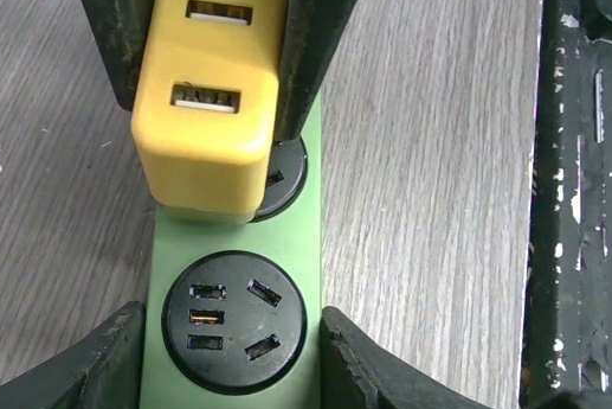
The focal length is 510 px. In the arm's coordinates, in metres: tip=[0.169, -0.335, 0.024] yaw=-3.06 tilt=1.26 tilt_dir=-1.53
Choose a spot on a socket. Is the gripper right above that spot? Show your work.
Socket: at (234, 310)
Spot straight below the gripper: (228, 318)
Gap right in the image ≈ -0.001 m
Gap up in the image ≈ -0.004 m
Image right, in the arm's axes = (cos(yaw), sin(yaw)) = (cos(-3.06), sin(-3.06)) = (-0.997, -0.082)
Image up, in the arm's axes = (-sin(yaw), cos(yaw)) = (0.082, -0.997)
Move = gap right × image right + gap up × image up = -0.001 × (-0.997, -0.082) + (-0.004) × (0.082, -0.997) = (0.001, 0.004) m
Target = tip + move = (0.169, -0.335) + (0.001, 0.004) = (0.170, -0.331) m
Distance to move = √(0.001² + 0.004²) = 0.004 m
Lined up (within 0.02 m)? 0.004 < 0.02, so yes
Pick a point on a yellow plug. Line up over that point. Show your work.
Yellow plug: at (206, 90)
Spot straight below the gripper: (228, 318)
Gap right in the image ≈ -0.012 m
Gap up in the image ≈ 0.024 m
Image right, in the arm's axes = (cos(yaw), sin(yaw)) = (cos(-3.06), sin(-3.06)) = (-0.997, -0.082)
Image up, in the arm's axes = (-sin(yaw), cos(yaw)) = (0.082, -0.997)
Move = gap right × image right + gap up × image up = -0.012 × (-0.997, -0.082) + 0.024 × (0.082, -0.997) = (0.014, -0.023) m
Target = tip + move = (0.169, -0.335) + (0.014, -0.023) = (0.183, -0.358) m
Distance to move = √(0.014² + (-0.023)²) = 0.027 m
Lined up already (within 0.02 m)? 0.027 ≥ 0.02, so no
